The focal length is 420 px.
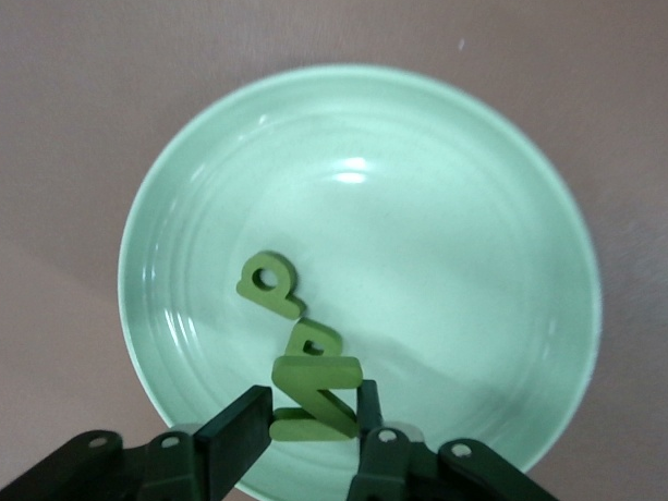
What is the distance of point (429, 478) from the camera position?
0.345ft

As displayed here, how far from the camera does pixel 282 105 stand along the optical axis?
16.8 centimetres

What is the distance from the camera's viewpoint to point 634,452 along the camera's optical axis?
0.624ft

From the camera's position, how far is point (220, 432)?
11.6 centimetres

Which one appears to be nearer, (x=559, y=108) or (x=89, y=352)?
(x=559, y=108)

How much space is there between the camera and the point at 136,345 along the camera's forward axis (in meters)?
0.19

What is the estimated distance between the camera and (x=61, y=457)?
0.335ft

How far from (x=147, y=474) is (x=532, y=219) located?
0.15 meters

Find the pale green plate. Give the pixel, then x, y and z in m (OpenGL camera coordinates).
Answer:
(507, 210), at (0.068, 0.016, -0.165)

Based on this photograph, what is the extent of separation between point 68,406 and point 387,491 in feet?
0.76

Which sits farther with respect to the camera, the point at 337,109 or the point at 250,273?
the point at 250,273

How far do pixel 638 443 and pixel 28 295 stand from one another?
0.32 meters

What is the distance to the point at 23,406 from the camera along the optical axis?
24.8 cm

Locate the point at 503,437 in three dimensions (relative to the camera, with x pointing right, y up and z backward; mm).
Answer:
(74, -81, -180)

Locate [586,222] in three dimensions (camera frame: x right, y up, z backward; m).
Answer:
(0.105, 0.011, -0.173)

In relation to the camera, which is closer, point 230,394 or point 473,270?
point 473,270

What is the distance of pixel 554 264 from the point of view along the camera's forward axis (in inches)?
6.34

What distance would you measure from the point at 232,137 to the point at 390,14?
0.08m
